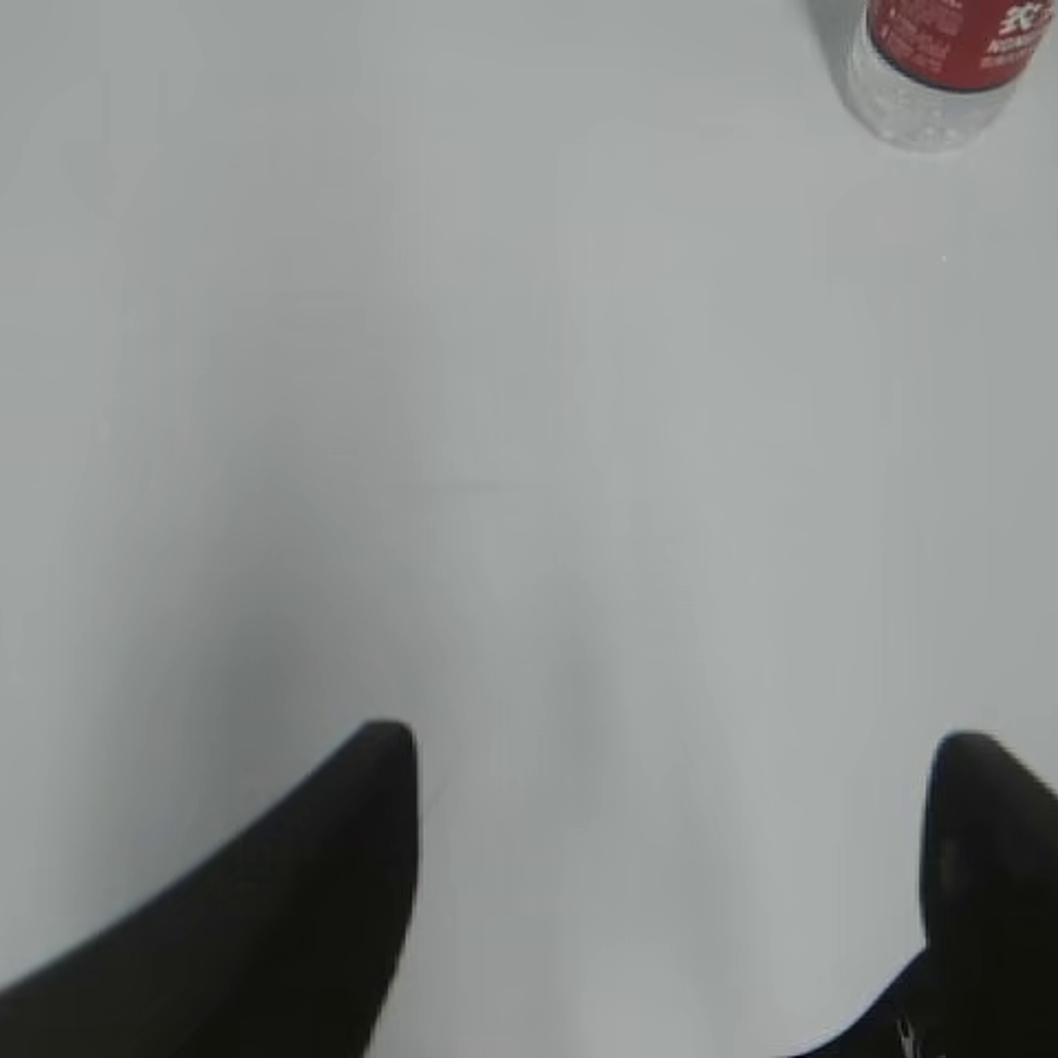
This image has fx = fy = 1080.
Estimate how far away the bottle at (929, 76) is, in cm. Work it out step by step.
True span ≈ 6.1 cm
Edge pixels: (849, 76), (1019, 76)
Apparent span = 1019 - 849 = 170 px
Distance = focal length × true span / apparent span = 1080 × 6.1 / 170 = 38.8 cm
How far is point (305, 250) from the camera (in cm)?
36.1
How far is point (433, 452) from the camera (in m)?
0.34
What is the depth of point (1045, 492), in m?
0.36
